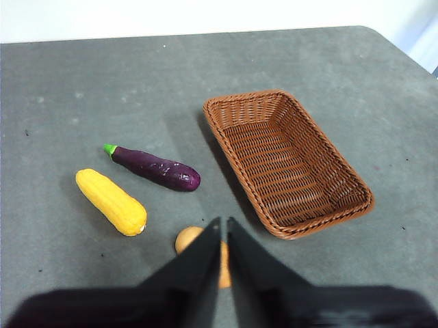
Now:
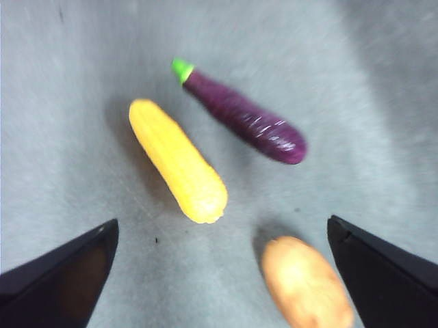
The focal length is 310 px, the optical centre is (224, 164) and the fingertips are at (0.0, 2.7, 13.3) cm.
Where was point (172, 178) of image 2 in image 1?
[106, 208]
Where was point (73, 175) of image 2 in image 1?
[40, 224]
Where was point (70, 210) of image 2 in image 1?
[39, 245]
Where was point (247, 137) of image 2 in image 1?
[158, 178]
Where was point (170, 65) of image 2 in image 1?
[103, 148]
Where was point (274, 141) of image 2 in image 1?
[175, 175]
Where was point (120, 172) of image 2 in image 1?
[72, 217]
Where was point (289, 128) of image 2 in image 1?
[184, 166]
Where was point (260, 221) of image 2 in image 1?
[176, 230]
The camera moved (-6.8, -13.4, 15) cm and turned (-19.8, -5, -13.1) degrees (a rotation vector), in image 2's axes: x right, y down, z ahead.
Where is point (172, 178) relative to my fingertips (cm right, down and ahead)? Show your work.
In image 1: (106, 208)
Lens distortion: small
Corrected for the turn = (106, 208) rotated by (19.8, 5, 13.1) degrees = (139, 76)
Shift in y = 76 - 178 = -102 px
Pixels from centre = 76 - 164 = -88 px
Depth = (focal length × move down - pixels from centre × move ahead) / shift = (310 × (-13.4) - (-88) × 15) / (-102) = (-4154 - (-1320)) / (-102) = -2834 / (-102) = 27.8 cm
Right of the camera = (x - centre x) × depth / focal length = (172 - 224) × 27.8 / 310 = -4.7 cm
Down from the camera = (y - centre y) × depth / focal length = (178 - 164) × 27.8 / 310 = 1.3 cm
From the fingertips = (right, down, depth) - fingertips = (-4.7, 1.3, 27.8) - (0.0, 2.7, 13.3) = (-4.7, -1.4, 14.5) cm
Would closing now pinch that exact spot? no
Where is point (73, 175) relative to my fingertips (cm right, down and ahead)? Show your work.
In image 1: (40, 224)
Lens distortion: small
Corrected for the turn = (40, 224) rotated by (19.8, 5, 13.1) degrees = (76, 77)
Shift in y = 77 - 175 = -98 px
Pixels from centre = 77 - 164 = -87 px
Depth = (focal length × move down - pixels from centre × move ahead) / shift = (310 × (-13.4) - (-87) × 15) / (-98) = (-4154 - (-1305)) / (-98) = -2849 / (-98) = 29.1 cm
Right of the camera = (x - centre x) × depth / focal length = (73 - 224) × 29.1 / 310 = -14.2 cm
Down from the camera = (y - centre y) × depth / focal length = (175 - 164) × 29.1 / 310 = 1.0 cm
From the fingertips = (right, down, depth) - fingertips = (-14.2, 1.0, 29.1) - (0.0, 2.7, 13.3) = (-14.2, -1.7, 15.8) cm
Would closing now pinch that exact spot? no
